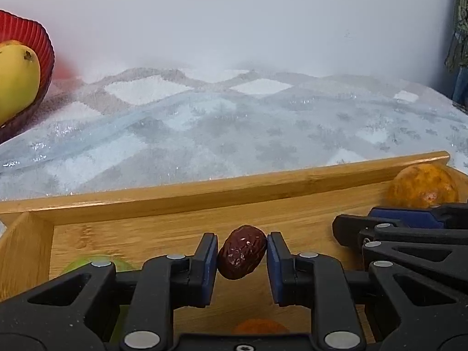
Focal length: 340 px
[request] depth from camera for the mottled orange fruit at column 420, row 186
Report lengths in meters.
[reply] 0.201 meters
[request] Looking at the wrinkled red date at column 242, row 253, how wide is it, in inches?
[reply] 0.7 inches
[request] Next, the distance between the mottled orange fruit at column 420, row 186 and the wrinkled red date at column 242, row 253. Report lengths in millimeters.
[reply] 134 millimeters
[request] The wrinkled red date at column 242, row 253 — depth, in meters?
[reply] 0.136 meters
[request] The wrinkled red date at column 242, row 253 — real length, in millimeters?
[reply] 25 millimeters
